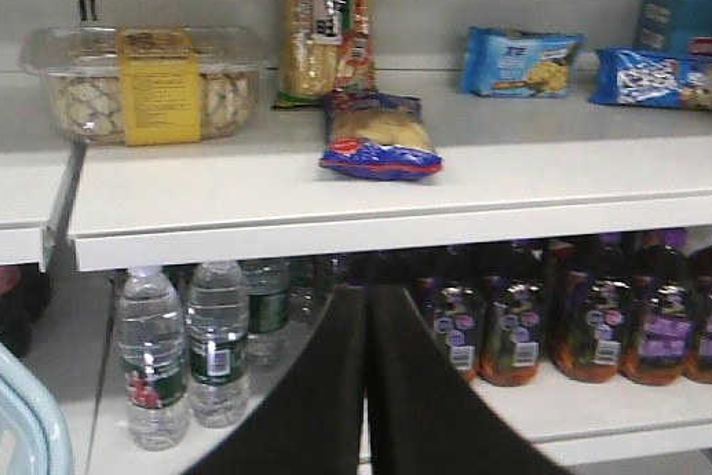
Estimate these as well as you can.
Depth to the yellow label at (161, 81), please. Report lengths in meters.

0.652 m

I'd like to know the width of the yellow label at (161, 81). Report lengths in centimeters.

7.2 cm

